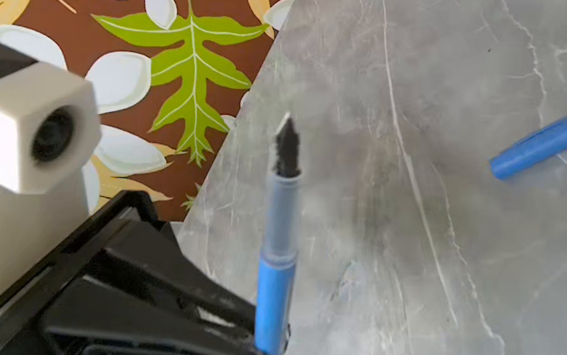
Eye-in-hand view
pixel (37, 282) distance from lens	174 mm
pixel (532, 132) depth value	241 mm
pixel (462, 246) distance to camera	258 mm
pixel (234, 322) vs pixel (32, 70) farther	Pixel (234, 322)
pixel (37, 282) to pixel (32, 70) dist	77 mm
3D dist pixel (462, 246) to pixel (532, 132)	76 mm
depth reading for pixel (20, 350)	154 mm
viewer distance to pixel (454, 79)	305 mm
